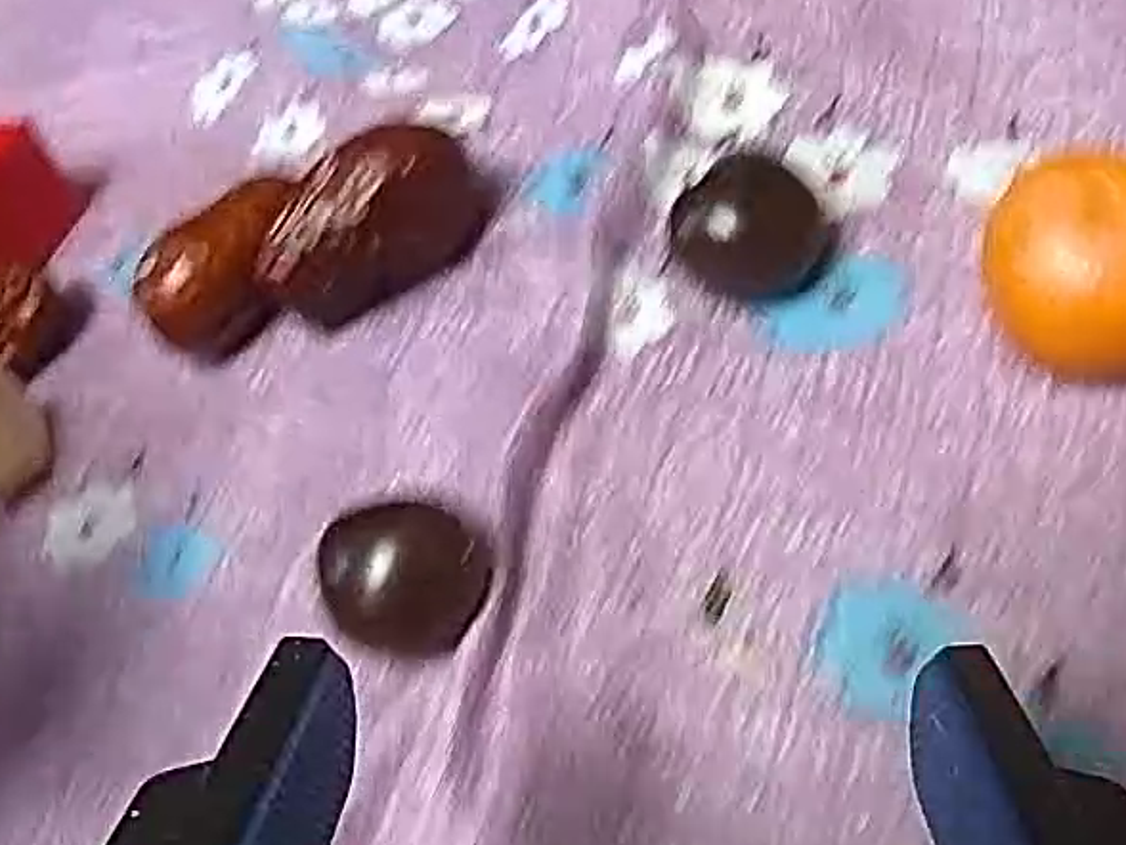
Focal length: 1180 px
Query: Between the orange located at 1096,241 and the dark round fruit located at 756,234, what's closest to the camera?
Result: The orange.
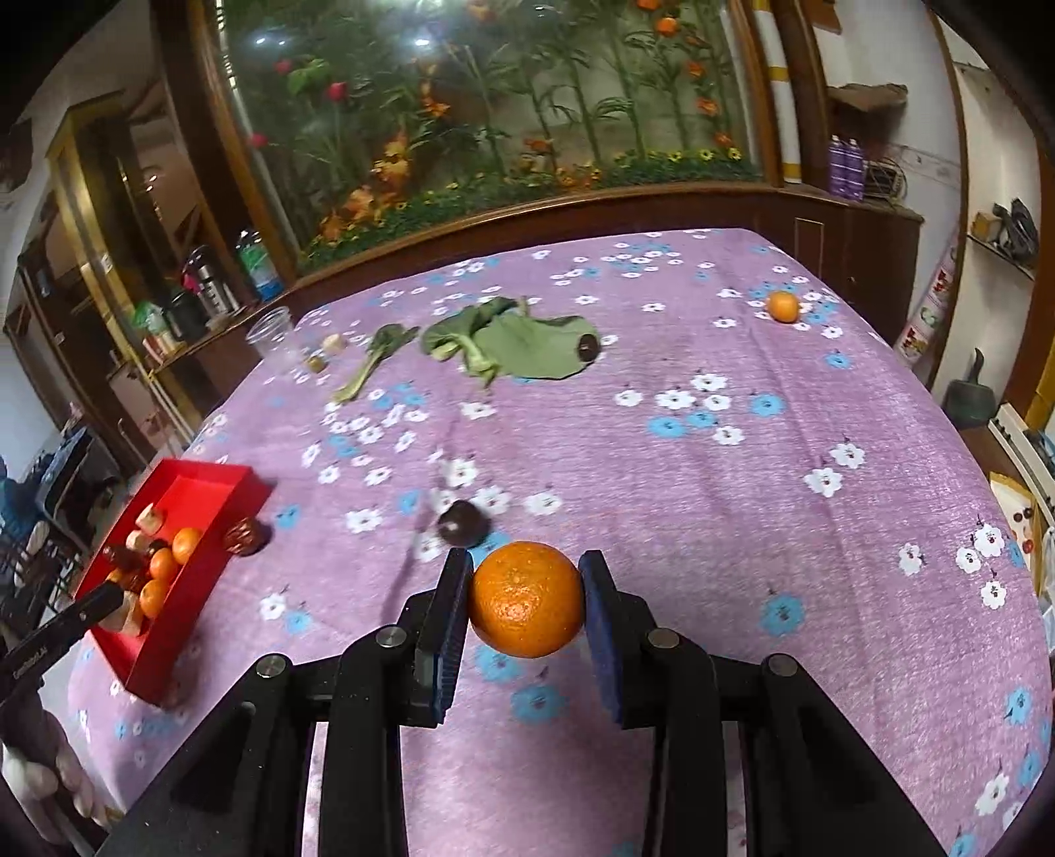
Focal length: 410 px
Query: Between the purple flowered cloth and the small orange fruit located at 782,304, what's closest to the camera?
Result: The purple flowered cloth.
